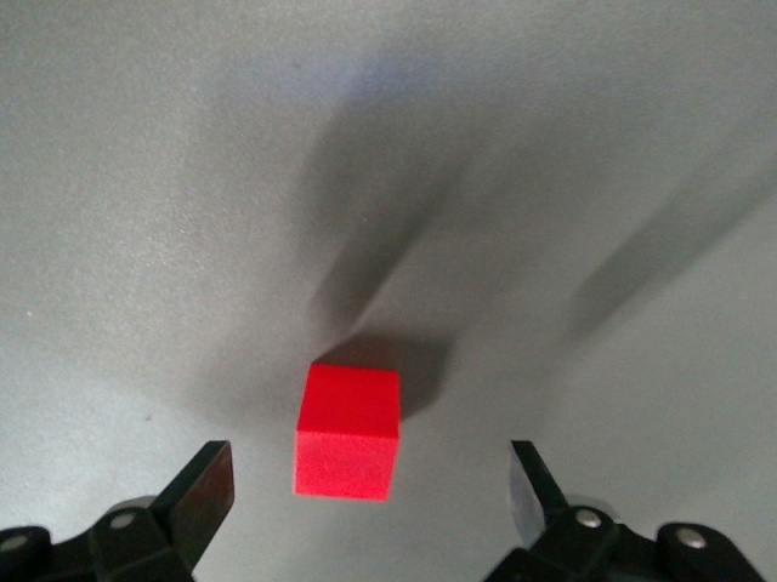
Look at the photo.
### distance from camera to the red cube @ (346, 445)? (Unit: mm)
156

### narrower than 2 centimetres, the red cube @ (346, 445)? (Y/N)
N

